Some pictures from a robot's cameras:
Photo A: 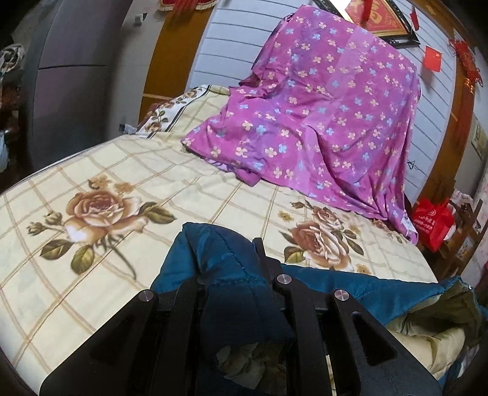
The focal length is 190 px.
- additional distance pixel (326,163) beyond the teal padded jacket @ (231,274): 761 mm
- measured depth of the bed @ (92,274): 184 mm
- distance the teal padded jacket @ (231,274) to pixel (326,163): 894 mm
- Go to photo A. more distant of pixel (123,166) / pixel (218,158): pixel (218,158)
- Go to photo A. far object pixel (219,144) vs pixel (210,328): pixel (219,144)
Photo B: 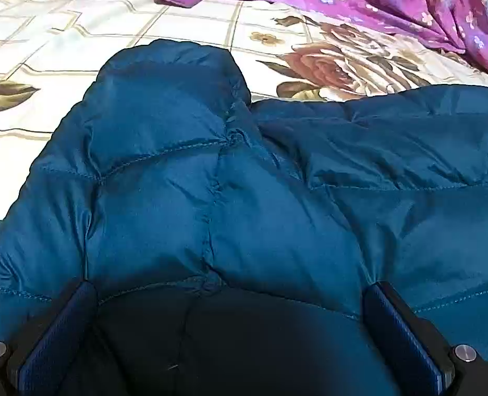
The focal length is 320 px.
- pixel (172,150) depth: 128 mm
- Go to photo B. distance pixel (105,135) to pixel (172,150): 32 mm
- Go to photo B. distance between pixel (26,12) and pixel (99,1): 128 mm
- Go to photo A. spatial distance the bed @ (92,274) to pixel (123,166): 319 mm
